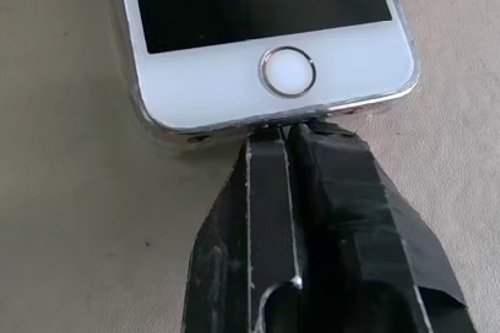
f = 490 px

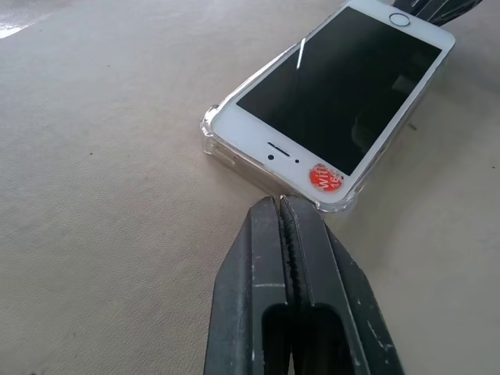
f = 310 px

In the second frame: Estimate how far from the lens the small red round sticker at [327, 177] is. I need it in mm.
107 millimeters
